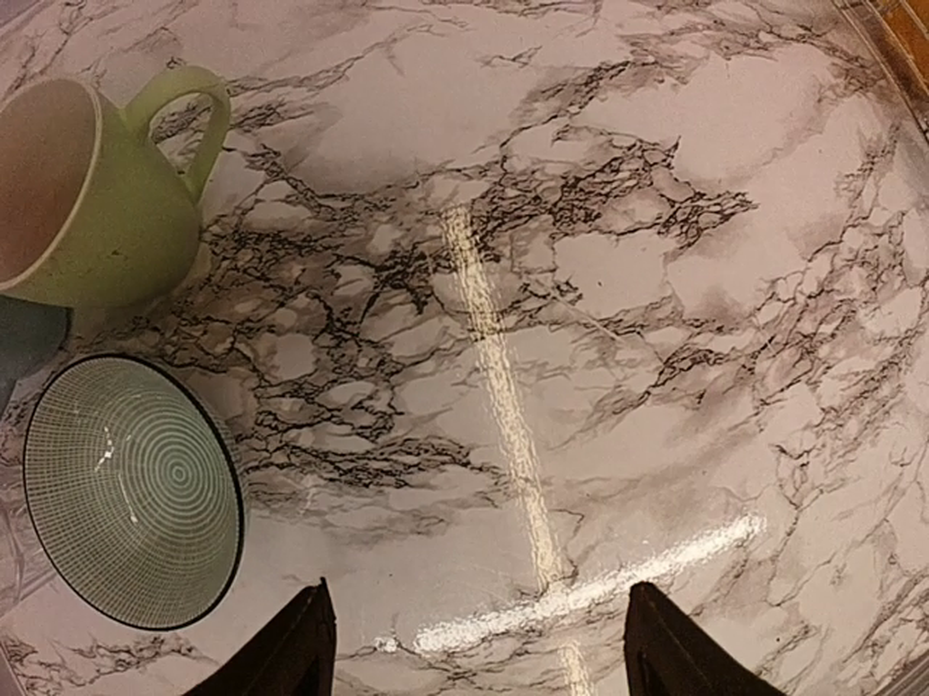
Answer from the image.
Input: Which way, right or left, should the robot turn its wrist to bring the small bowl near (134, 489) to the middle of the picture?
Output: left
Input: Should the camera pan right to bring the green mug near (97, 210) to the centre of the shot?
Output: no
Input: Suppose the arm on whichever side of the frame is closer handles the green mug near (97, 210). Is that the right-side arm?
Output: no
